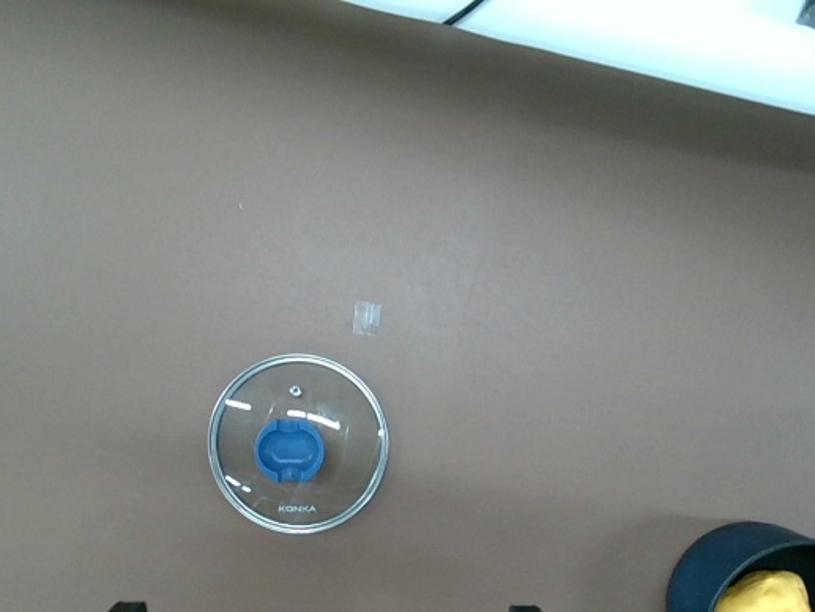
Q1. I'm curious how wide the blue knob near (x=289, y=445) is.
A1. 6.0 cm

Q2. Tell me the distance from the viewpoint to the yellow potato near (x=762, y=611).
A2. 52.7 cm

